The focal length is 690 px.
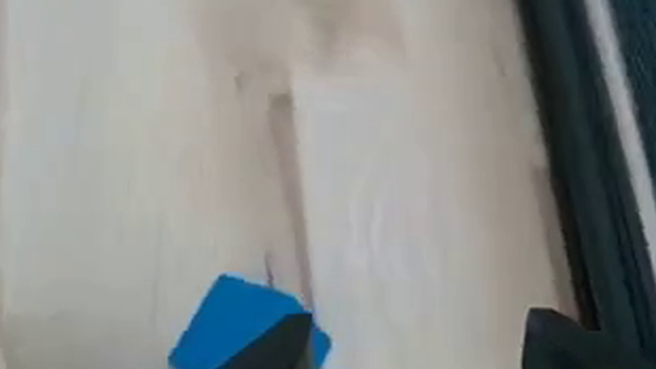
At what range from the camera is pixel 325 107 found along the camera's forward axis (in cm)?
23.8

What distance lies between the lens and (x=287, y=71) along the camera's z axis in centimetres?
23.9

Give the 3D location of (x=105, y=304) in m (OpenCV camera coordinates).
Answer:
(-0.063, 0.034, 0.197)

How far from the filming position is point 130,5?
0.231m

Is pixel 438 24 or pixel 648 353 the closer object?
pixel 648 353

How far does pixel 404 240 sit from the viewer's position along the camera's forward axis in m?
0.229

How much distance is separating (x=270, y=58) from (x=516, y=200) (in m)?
0.100

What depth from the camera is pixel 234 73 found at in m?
0.233

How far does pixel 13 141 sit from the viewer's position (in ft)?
0.675

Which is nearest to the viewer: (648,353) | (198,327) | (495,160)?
(198,327)

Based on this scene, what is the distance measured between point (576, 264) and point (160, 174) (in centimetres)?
14.5

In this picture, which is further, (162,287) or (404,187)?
(404,187)

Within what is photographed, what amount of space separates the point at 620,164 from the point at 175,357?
0.547ft

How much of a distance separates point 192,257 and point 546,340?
0.135 metres

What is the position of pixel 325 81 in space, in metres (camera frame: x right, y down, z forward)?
(0.000, -0.035, 0.241)

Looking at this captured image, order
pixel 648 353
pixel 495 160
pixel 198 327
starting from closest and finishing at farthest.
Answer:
pixel 198 327 < pixel 648 353 < pixel 495 160

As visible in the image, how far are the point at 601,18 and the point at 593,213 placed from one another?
0.275ft

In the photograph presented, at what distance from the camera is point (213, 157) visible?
0.724ft

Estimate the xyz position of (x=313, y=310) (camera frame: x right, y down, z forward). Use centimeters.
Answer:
(-0.4, 3.9, 21.3)

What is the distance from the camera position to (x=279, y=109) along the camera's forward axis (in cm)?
23.3

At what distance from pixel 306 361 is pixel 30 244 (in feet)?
0.435

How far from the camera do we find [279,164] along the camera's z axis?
0.742ft
